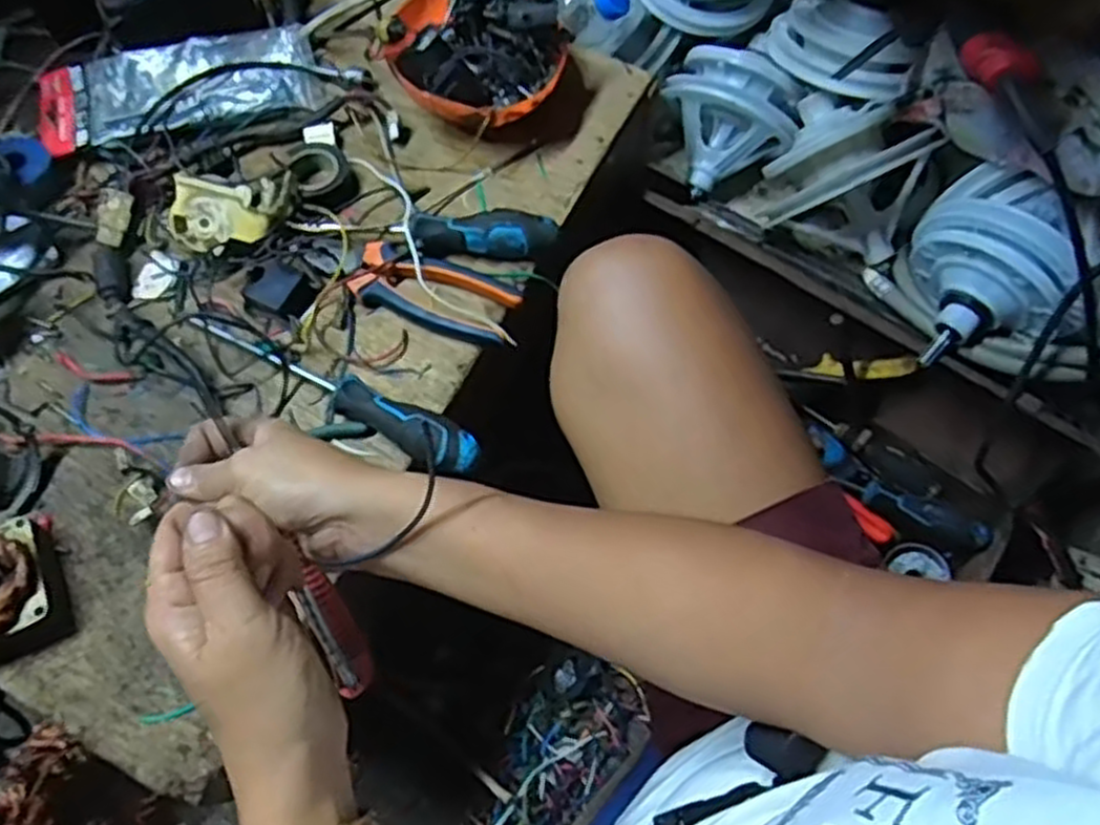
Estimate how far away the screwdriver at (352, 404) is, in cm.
58.0
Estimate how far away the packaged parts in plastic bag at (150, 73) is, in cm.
68.6
